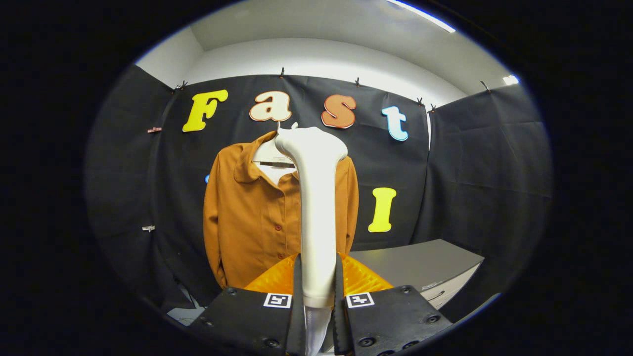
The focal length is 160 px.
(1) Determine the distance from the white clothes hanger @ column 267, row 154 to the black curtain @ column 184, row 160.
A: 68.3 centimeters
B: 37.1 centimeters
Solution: A: 68.3 centimeters
